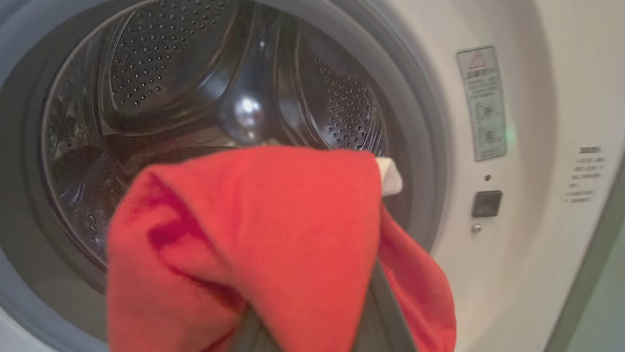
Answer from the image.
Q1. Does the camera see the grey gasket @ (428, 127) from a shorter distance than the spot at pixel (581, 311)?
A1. yes

